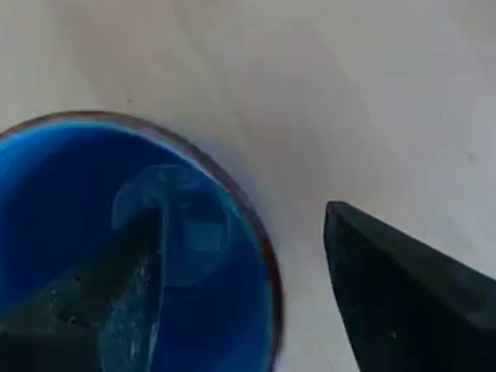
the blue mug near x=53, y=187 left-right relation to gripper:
Left
